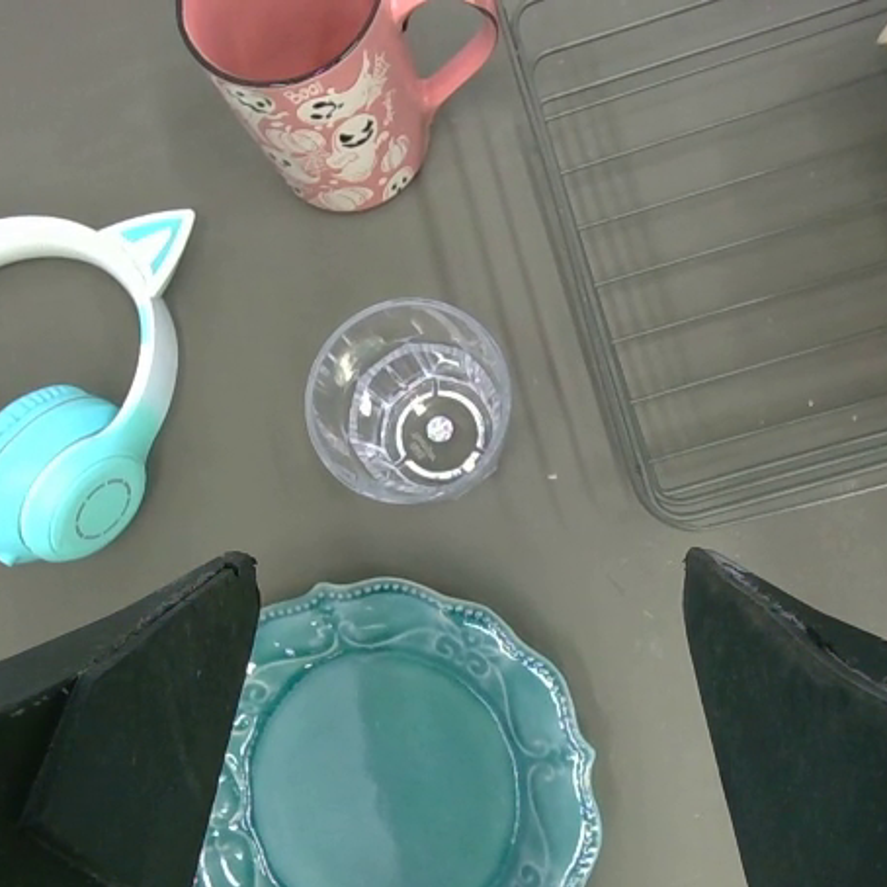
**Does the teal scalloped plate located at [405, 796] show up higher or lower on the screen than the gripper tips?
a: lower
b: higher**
a

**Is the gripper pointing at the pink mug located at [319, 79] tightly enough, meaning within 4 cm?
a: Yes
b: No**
b

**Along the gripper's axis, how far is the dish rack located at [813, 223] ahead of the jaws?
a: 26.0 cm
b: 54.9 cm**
a

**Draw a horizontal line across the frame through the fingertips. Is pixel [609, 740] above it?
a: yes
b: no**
b

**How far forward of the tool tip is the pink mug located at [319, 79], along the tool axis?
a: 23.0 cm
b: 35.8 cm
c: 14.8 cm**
a

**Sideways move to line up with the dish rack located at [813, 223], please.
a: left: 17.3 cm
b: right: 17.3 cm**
b

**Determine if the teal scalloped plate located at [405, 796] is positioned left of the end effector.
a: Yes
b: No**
a

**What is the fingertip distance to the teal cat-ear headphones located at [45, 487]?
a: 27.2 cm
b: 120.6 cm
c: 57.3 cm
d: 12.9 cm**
a

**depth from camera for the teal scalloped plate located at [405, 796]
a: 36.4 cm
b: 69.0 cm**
a

